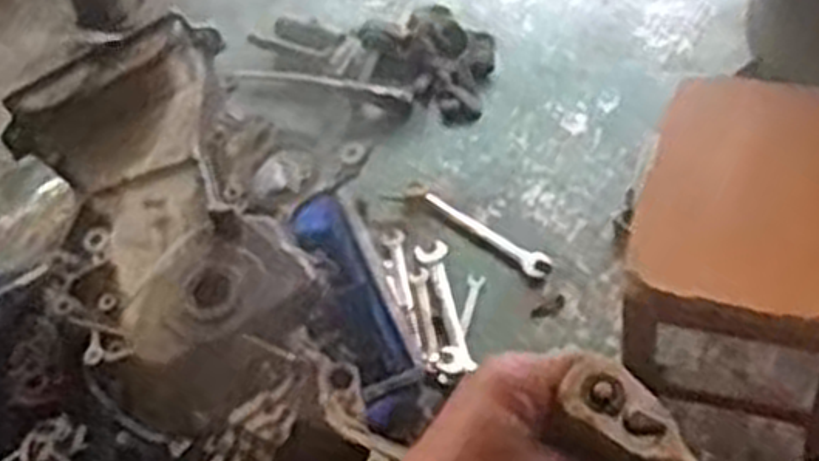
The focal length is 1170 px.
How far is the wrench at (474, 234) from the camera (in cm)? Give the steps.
Edges: (415, 188), (550, 278)
True span parallel to the image plane ≈ 19.7 cm
Span in the image = √((550 − 415)² + (278 − 188)²) = 162 px
Distance from the camera = focal length × true span / span in the image = 1170 × 19.7 / 162 = 142.3 cm
